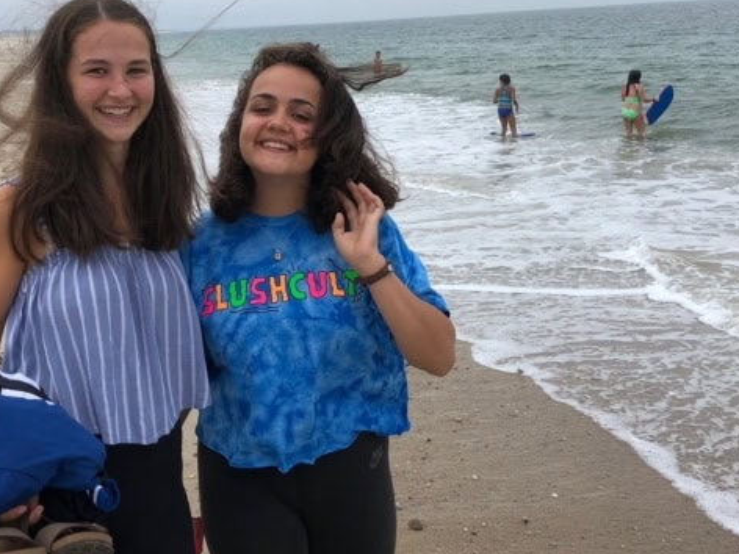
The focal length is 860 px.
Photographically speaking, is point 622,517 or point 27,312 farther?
point 622,517

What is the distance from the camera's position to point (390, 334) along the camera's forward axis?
221 centimetres

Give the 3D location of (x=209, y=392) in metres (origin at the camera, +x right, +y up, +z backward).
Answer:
(-0.41, -0.29, -2.18)

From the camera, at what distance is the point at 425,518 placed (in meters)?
4.04

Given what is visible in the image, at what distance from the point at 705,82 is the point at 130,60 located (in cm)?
2863

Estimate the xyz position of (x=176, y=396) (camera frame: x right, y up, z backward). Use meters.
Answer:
(-0.47, -0.29, -2.10)

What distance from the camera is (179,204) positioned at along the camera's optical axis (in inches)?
84.8

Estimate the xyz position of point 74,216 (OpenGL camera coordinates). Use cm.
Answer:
(-69, 14, -198)

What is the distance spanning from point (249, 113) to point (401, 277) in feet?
1.91

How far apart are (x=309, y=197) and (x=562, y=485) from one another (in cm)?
271

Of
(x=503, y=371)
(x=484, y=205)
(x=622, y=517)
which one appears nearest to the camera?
(x=622, y=517)

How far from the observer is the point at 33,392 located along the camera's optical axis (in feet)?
5.97

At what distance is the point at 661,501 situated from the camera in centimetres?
422

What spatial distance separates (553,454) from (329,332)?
2907mm

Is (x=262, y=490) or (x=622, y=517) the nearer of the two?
(x=262, y=490)

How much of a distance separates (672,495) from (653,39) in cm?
5781

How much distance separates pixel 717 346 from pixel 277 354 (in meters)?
4.76

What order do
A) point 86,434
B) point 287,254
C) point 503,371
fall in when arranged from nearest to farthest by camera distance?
point 86,434
point 287,254
point 503,371

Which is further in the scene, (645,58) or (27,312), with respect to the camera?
(645,58)

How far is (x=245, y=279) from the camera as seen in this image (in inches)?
84.3

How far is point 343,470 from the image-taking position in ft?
7.14

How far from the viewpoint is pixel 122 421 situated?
2027mm

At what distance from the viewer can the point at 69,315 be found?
1953mm
